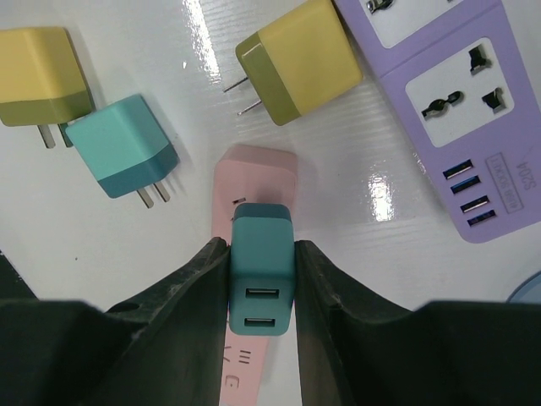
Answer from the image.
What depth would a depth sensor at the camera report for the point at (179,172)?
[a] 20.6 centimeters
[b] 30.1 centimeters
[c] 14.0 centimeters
a
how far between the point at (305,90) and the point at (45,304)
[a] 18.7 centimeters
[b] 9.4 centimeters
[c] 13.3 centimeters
c
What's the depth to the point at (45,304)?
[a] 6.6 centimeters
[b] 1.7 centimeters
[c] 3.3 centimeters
c
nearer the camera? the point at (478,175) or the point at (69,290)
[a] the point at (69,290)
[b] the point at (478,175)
b
